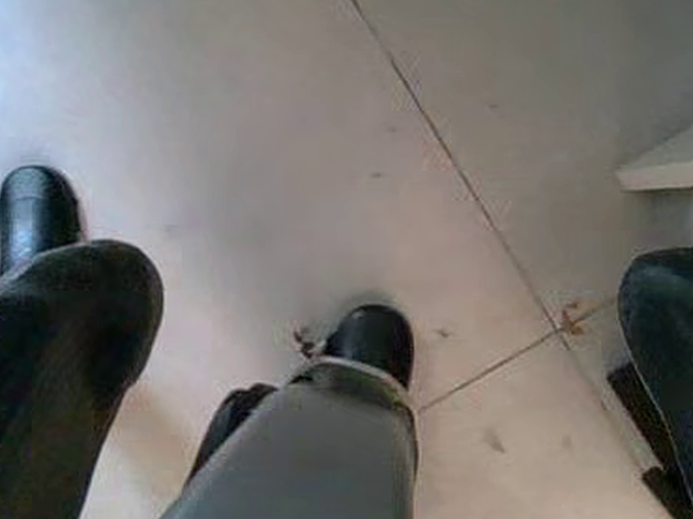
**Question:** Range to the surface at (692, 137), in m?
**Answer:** The depth is 0.532 meters.

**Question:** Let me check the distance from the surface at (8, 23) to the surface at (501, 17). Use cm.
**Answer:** The distance is about 40.4 centimeters.

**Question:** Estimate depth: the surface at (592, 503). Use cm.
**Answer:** Close to 64.0 centimeters.

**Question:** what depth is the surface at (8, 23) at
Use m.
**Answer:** Somewhere near 0.604 meters.

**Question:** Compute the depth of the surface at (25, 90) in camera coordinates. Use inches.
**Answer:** Depth: 24.0 inches.

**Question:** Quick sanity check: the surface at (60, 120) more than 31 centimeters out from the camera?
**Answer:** Yes.

